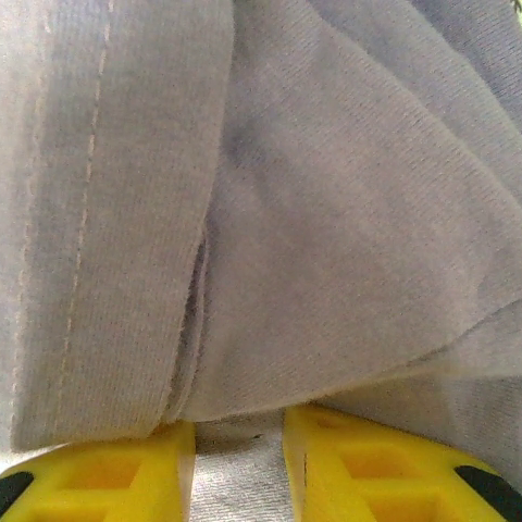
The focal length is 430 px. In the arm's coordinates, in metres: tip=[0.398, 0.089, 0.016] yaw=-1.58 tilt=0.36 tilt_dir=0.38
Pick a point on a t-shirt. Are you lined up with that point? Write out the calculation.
T-shirt: pixel (343, 240)
Spot straight below the gripper: (242, 422)
Offset right in the image ≈ 0.020 m
Offset up in the image ≈ 0.041 m
Image right, in the arm's axes = (cos(yaw), sin(yaw)) = (cos(-1.58), sin(-1.58)) = (-0.009, -1.000)
Image up, in the arm's axes = (-sin(yaw), cos(yaw)) = (1.000, -0.009)
Move = offset right × image right + offset up × image up = 0.020 × (-0.009, -1.000) + 0.041 × (1.000, -0.009) = (0.041, -0.020) m
Target = tip + move = (0.398, 0.089) + (0.041, -0.020) = (0.439, 0.069) m
Distance to move = √(0.041² + (-0.020)²) = 0.046 m
Lined up (within 0.02 m)? 0.046 ≥ 0.02, so no
